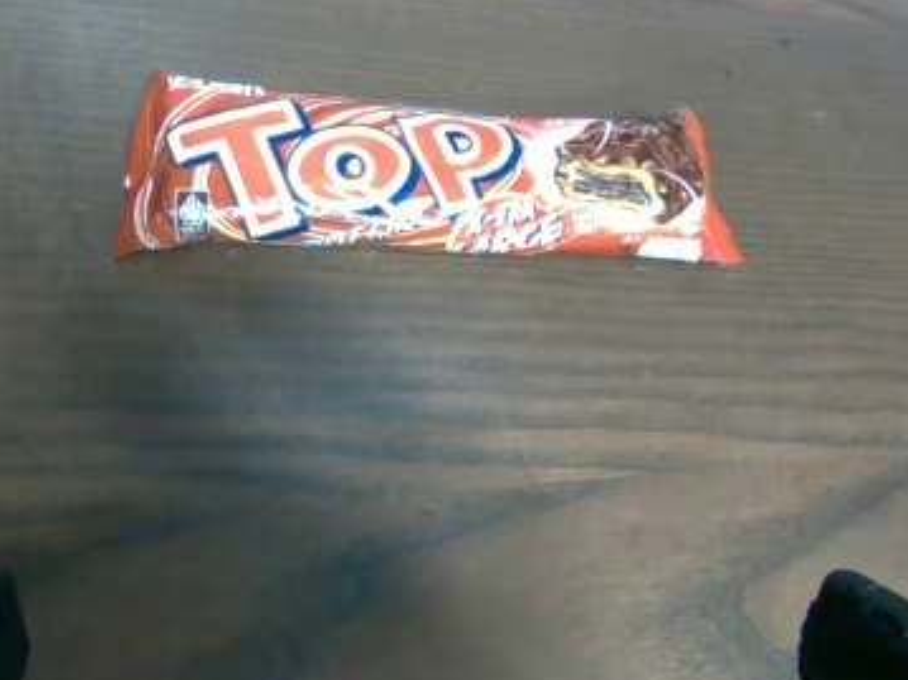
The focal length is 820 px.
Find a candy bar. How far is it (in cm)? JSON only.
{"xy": [264, 168], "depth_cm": 20.7}
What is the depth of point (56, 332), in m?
0.191
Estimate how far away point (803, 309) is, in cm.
25.6
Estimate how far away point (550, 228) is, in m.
0.228
